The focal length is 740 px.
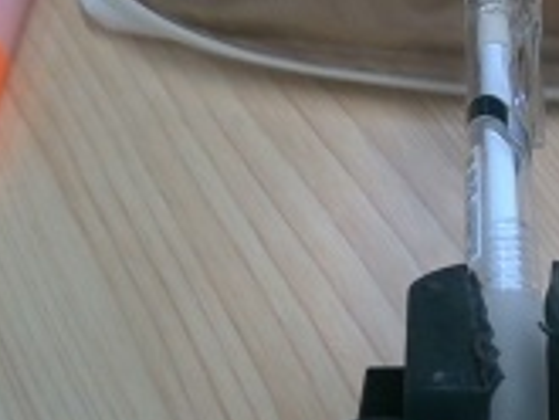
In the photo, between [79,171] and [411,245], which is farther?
[79,171]

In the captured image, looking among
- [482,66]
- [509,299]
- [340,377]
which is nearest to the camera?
[509,299]

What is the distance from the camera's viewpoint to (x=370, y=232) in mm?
182

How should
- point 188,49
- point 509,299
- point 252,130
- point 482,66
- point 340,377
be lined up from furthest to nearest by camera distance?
point 188,49 → point 252,130 → point 340,377 → point 482,66 → point 509,299

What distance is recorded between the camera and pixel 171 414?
0.548 ft

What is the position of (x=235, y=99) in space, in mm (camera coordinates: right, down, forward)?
(-11, -30, 215)

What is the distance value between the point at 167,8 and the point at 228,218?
74 millimetres

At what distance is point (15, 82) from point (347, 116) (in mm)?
97

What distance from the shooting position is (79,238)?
19.9cm

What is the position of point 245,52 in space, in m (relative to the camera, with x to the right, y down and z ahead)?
(-0.008, -0.043, 0.214)

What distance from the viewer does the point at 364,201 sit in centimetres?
18.7

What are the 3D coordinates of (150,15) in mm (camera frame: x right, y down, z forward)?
(-34, -54, 226)

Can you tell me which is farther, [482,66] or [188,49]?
[188,49]

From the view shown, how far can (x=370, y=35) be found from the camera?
0.692 ft

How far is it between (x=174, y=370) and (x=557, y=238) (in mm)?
95

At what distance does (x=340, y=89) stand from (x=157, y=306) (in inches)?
3.03

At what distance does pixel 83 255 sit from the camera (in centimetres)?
19.6

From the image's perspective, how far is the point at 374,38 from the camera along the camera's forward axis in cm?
21.0

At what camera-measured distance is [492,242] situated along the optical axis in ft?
0.30

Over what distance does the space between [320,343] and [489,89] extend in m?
0.08

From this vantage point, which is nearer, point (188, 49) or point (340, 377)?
point (340, 377)

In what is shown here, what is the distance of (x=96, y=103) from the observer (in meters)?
0.23
